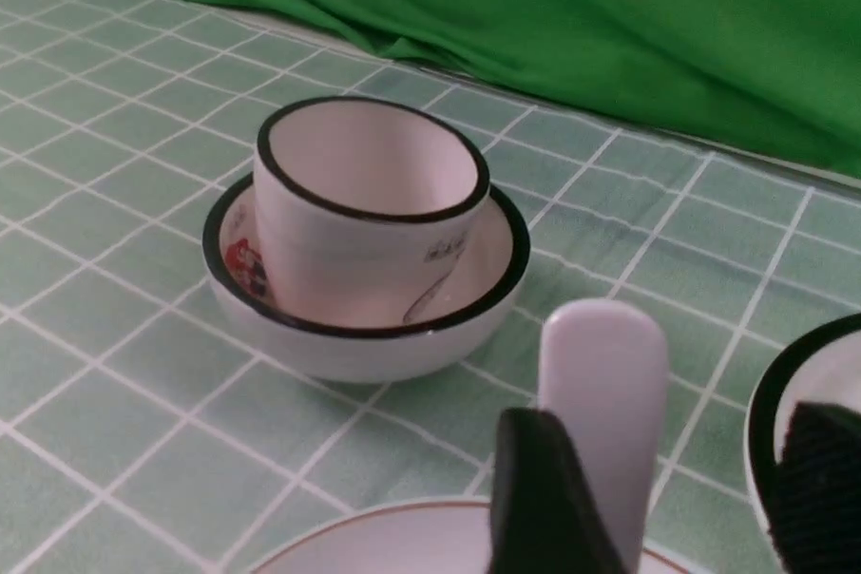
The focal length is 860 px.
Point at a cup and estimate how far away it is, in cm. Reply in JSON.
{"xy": [370, 173], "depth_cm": 31.2}
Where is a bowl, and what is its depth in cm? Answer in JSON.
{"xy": [332, 352], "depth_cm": 26.3}
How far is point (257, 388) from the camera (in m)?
0.313
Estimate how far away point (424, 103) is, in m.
0.484
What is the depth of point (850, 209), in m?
0.403
